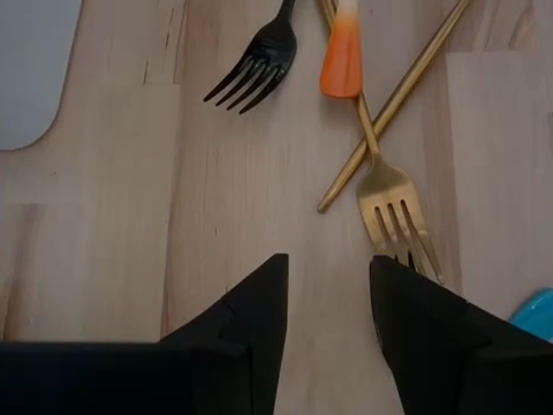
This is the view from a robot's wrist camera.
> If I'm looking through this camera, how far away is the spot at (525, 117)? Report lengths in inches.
6.8
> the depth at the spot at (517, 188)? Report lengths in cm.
16.7
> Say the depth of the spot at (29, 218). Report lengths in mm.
199
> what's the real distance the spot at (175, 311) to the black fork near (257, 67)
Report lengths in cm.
12.8
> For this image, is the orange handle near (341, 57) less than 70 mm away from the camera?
No.
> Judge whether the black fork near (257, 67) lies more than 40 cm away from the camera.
No.
